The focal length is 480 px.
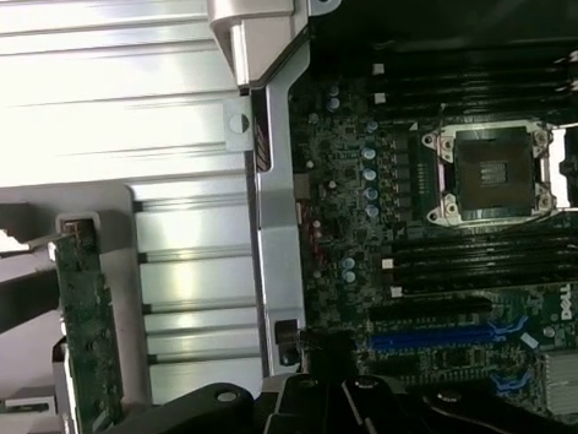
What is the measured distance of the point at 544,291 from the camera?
355 mm

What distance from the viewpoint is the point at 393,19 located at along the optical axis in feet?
0.854

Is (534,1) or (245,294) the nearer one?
(534,1)

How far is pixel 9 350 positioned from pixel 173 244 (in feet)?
0.490

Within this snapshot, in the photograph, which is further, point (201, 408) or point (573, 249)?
point (573, 249)

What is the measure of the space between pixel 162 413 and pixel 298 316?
11.5 centimetres

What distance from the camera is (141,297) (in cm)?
37.5

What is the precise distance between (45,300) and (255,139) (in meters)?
0.234

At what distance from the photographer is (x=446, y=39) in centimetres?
32.7

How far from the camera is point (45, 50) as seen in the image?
0.367 meters

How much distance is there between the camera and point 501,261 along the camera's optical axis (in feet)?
1.155

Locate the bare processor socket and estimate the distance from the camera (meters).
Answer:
(495, 171), 0.349 meters

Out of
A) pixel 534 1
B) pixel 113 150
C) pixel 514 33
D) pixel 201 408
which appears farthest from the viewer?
pixel 113 150

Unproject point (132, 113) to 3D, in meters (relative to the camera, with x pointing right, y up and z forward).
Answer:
(-0.119, 0.079, 0.368)

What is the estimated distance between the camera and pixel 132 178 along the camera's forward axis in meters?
0.371

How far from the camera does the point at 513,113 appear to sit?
34.6 cm

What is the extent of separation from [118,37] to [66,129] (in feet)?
0.264

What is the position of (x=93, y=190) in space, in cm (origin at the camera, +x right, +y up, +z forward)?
(-14.9, 2.0, 36.9)
